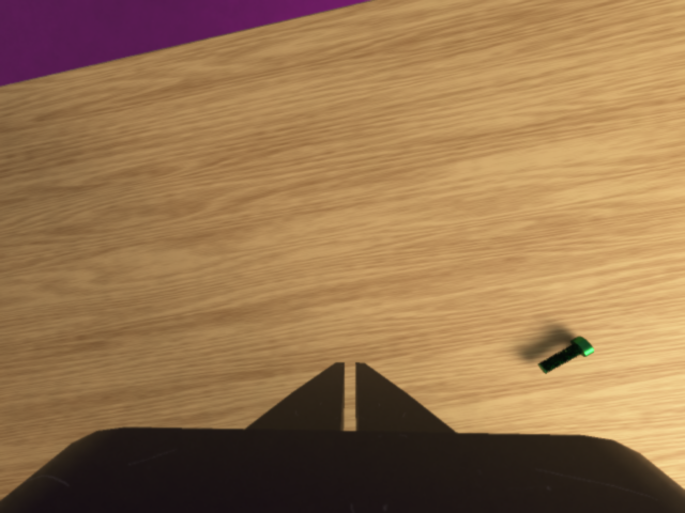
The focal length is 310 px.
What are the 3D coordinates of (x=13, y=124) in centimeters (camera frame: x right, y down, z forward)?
(-22.8, -9.1, 21.6)

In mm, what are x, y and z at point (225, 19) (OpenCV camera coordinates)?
(-353, -714, 939)

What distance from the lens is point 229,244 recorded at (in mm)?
217

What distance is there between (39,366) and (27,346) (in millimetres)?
17

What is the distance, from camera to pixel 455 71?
7.72 inches

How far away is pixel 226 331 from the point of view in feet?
0.739

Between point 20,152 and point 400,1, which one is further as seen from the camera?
point 20,152

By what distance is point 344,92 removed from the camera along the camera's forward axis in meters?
0.201

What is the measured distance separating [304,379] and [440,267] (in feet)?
0.412

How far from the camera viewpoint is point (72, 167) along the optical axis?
21.7 cm

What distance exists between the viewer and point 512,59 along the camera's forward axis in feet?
0.635

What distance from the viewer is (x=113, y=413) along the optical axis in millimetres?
238

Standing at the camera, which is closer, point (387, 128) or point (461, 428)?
point (387, 128)

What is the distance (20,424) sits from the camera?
0.244 m

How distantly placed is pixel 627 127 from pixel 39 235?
15.85 inches

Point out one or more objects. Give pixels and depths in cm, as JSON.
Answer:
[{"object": "bolt", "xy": [567, 354], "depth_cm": 20.4}]

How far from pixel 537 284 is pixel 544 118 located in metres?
0.107

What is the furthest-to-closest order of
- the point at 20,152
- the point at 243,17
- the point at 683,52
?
the point at 243,17 → the point at 20,152 → the point at 683,52
